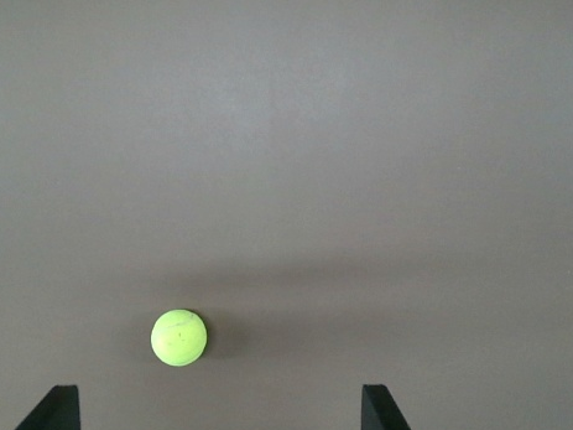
Range to the spot at (527,213)?
0.602 meters
Please tell me the depth of the spot at (114,196) as seen from the camera.
0.584 meters
Compute the depth of the spot at (97,169) in camera coordinates.
0.580 meters
In terms of depth, which comes first from the camera: the spot at (314,372) or the spot at (378,407)?
the spot at (378,407)
